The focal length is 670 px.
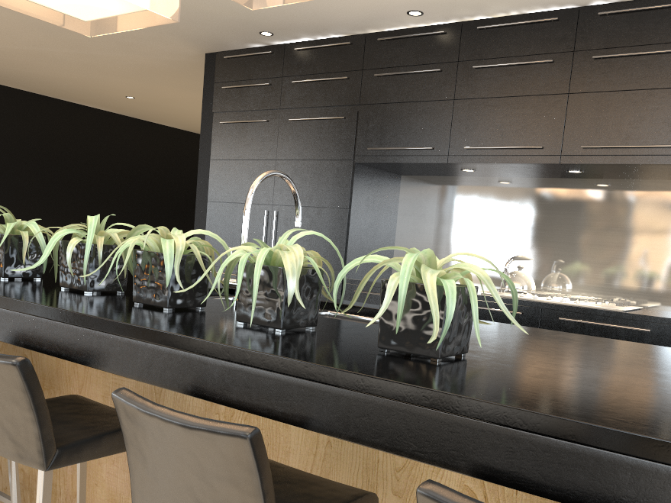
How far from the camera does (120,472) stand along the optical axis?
2.33m

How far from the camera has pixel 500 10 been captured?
4213mm

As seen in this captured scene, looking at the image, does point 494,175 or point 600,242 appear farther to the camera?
point 494,175

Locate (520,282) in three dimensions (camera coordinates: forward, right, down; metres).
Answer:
(4.31, 1.18, 0.20)

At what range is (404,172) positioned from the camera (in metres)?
5.16

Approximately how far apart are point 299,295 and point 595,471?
74 centimetres

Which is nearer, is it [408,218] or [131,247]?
[131,247]

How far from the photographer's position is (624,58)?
12.7 feet

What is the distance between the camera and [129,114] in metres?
9.21

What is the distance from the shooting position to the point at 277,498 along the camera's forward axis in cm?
138

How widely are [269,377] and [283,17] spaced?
12.8 ft

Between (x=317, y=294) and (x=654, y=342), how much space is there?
2.77 metres

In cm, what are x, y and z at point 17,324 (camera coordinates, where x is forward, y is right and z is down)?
(169, -81, 18)

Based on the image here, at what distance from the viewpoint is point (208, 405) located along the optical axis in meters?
2.10

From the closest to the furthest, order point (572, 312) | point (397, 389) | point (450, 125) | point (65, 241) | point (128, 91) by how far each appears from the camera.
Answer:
point (397, 389) → point (65, 241) → point (572, 312) → point (450, 125) → point (128, 91)

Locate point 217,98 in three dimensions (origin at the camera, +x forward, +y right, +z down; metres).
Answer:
(5.62, -0.96, -1.23)

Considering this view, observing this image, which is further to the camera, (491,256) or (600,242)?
(491,256)

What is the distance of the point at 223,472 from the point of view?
115 cm

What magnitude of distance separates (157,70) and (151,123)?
128 inches

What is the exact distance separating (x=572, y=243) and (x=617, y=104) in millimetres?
1081

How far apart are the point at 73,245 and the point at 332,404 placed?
1142 mm

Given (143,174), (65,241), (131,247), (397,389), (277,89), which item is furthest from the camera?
(143,174)

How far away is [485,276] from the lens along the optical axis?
1317 millimetres
